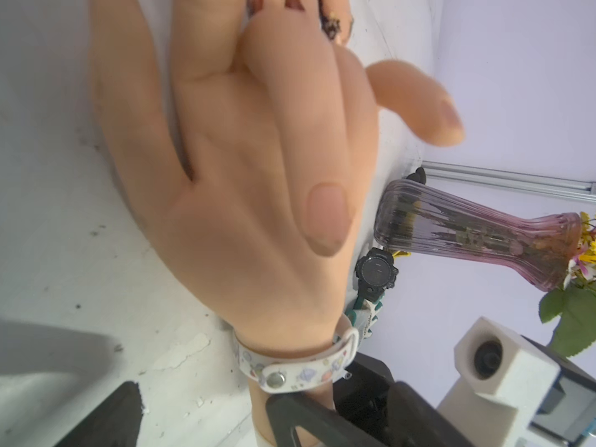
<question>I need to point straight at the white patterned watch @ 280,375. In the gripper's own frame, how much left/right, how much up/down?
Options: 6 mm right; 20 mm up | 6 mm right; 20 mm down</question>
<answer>6 mm right; 20 mm down</answer>
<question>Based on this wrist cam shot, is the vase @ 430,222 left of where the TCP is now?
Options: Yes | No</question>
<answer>No</answer>
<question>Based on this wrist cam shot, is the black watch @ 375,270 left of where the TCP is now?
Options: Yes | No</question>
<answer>No</answer>
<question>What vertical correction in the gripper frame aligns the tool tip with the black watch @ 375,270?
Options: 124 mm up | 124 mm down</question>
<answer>124 mm down</answer>
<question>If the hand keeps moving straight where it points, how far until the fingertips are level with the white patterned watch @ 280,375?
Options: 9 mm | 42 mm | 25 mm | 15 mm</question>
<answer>25 mm</answer>
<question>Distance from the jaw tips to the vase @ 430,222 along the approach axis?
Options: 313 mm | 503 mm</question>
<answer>313 mm</answer>
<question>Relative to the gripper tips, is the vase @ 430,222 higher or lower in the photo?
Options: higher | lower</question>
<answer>higher</answer>
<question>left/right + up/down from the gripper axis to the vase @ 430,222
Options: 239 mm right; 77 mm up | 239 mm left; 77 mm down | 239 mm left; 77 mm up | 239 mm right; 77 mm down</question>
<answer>239 mm right; 77 mm down</answer>
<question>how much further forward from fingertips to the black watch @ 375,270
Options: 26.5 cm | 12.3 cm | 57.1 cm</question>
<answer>26.5 cm</answer>
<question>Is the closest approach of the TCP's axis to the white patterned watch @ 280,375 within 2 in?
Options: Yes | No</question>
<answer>Yes</answer>
